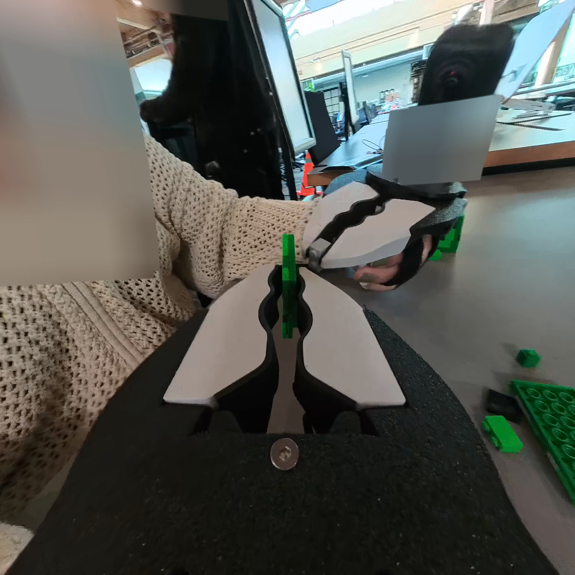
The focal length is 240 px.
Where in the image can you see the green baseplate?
[557, 435]

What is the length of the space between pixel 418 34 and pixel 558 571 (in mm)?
6786

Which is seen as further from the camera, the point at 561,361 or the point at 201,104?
the point at 201,104

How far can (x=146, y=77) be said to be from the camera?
4.884 metres

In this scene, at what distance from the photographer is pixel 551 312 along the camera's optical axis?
20.3 centimetres

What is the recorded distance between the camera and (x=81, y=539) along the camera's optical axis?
0.039 metres

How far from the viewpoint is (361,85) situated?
4.629m

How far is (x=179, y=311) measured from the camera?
35.4cm

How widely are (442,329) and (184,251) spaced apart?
0.368m

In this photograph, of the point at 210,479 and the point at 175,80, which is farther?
the point at 175,80

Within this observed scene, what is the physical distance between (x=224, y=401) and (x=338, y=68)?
6517 mm

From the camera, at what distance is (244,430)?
167 mm

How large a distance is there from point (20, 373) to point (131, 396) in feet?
0.753

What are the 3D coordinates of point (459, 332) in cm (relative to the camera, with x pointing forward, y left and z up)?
(20.4, -14.5, -3.8)

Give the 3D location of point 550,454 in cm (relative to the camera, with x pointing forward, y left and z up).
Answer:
(12.4, -13.5, -8.6)

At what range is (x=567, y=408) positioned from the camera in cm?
13.8

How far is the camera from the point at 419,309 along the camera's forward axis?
0.234 metres

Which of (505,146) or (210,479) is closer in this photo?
(210,479)
